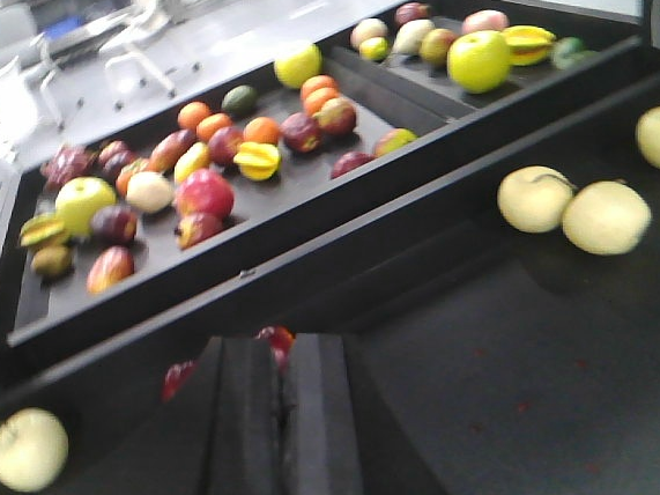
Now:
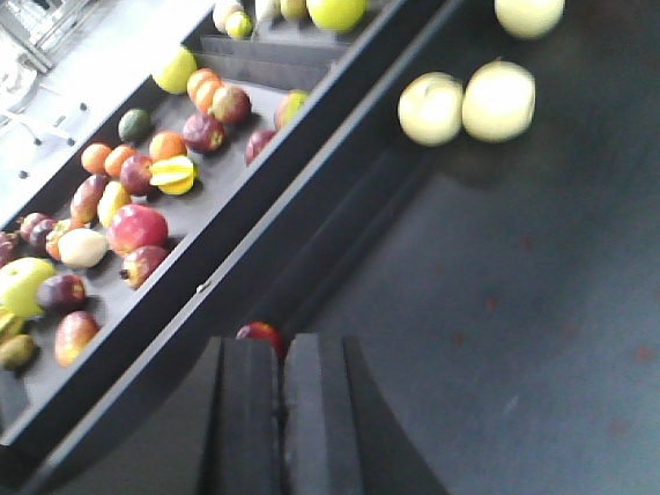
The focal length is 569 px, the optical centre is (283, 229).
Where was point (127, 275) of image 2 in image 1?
[179, 234]
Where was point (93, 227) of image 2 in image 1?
[165, 177]
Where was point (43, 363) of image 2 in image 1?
[72, 283]
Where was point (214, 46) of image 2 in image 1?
[342, 58]
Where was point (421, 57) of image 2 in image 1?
[542, 147]
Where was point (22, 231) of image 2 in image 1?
[101, 155]
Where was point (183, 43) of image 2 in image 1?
[315, 44]
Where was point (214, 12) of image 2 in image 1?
[356, 28]
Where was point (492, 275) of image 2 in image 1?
[534, 383]
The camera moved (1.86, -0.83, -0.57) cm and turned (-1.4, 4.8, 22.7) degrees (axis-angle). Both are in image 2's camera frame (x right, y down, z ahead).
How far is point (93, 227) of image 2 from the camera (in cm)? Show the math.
Match in image 1: (165, 177)
Lens distortion: small
With the camera's turn undone = (165, 177) rotated by (1.4, -4.8, -22.7) degrees = (101, 222)
Disparity in x = 101 − 93 = 8 px, too small to triangulate
Depth ≈ 119.2 cm
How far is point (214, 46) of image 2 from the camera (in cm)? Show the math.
Match in image 1: (342, 58)
Lens distortion: small
With the camera's turn undone = (342, 58) rotated by (1.4, -4.8, -22.7) degrees = (222, 43)
Disparity in x = 222 − 214 = 8 px, too small to triangulate
Depth ≈ 136.5 cm
